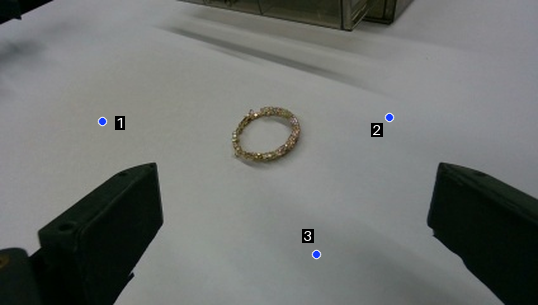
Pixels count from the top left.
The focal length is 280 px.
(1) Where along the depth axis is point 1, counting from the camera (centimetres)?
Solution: Somewhere near 23 centimetres.
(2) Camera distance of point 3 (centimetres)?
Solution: Looks like 13 centimetres.
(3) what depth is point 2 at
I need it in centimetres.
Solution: Roughly 17 centimetres from the viewpoint.
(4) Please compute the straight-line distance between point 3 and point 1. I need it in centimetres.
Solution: Around 21 centimetres, point to point.
